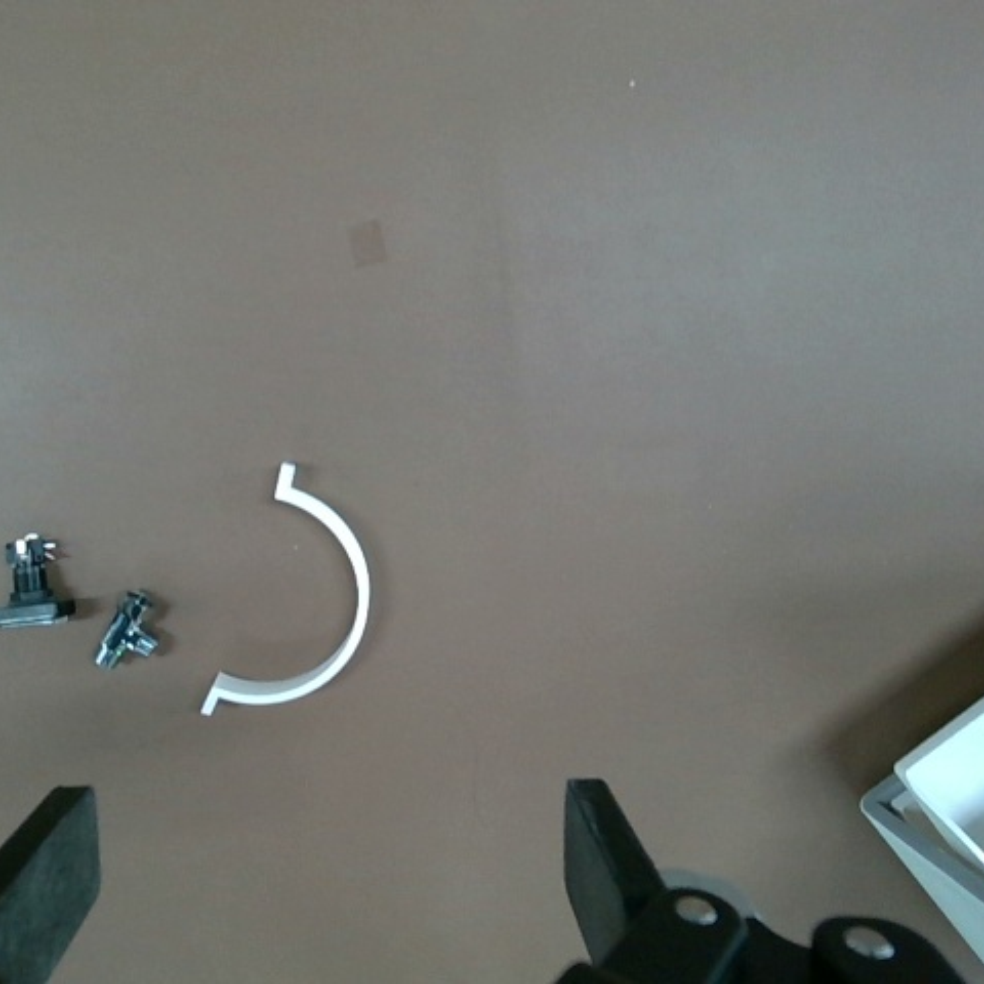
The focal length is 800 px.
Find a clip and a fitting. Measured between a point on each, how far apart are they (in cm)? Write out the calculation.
Clip: at (33, 583), depth ≈ 57.0 cm
Fitting: at (128, 630), depth ≈ 57.6 cm
Difference in the image plane ≈ 7.5 cm
Depth difference = 57.6 − 57.0 = 0.6 cm
Straight-line distance = √(difference in the image plane² + depth difference²) = √(7.5² + 0.6²) = 7.5 cm
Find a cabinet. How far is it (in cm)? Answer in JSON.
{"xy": [972, 790], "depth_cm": 50.4}
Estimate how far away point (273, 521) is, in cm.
57.8
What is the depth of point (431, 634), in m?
0.588
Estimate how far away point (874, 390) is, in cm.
56.8
